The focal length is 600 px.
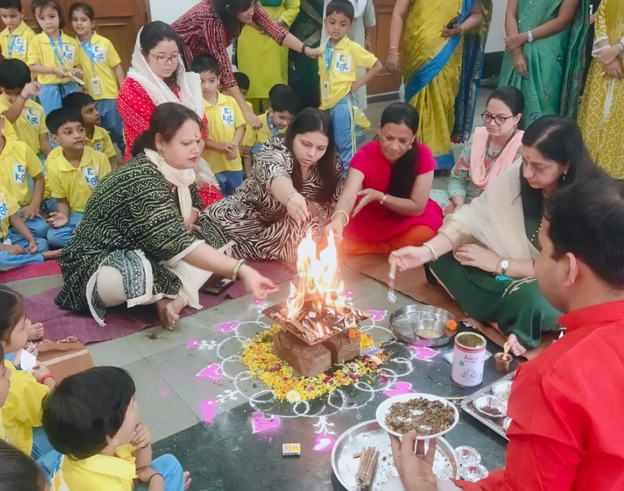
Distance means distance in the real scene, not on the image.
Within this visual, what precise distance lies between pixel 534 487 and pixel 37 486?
1.05 meters

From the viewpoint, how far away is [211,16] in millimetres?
4722

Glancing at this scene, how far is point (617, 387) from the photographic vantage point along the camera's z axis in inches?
45.6

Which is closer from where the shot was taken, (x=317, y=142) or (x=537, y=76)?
(x=317, y=142)

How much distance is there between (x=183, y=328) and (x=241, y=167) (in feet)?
7.09

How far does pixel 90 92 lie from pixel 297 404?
3.97 metres

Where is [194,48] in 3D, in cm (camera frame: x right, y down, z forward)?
(-96, -160, 484)

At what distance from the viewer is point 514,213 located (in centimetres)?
308

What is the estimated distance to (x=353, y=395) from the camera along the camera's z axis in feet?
8.74

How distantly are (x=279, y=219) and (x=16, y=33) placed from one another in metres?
3.28

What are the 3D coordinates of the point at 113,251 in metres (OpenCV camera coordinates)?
(-1.09, 0.03, 3.24)

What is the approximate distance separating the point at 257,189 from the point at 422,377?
171 centimetres

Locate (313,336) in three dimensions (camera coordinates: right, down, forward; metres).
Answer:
(0.01, 0.40, 2.64)

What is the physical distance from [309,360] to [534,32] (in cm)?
374

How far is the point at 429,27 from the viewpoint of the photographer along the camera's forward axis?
5366 millimetres

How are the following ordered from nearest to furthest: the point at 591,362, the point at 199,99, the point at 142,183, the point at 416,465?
the point at 591,362 → the point at 416,465 → the point at 142,183 → the point at 199,99

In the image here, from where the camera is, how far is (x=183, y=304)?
3.32 meters

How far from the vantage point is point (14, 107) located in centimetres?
463

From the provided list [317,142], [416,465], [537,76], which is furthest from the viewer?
[537,76]

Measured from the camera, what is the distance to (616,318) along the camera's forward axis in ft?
4.15

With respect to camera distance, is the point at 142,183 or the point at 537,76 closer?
the point at 142,183

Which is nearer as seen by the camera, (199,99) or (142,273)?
(142,273)

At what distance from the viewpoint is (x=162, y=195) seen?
2.98m
